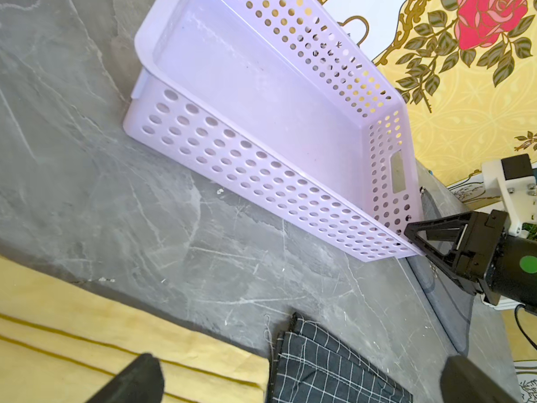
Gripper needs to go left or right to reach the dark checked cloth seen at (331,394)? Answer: right
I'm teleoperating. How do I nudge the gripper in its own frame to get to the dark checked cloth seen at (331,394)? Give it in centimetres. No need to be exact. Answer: 3 centimetres right, 19 centimetres down and 11 centimetres forward
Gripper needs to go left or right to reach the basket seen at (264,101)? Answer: left
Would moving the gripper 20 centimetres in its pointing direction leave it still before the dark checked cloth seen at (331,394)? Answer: nope
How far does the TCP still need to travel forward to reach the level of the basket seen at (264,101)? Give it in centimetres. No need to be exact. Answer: approximately 32 centimetres
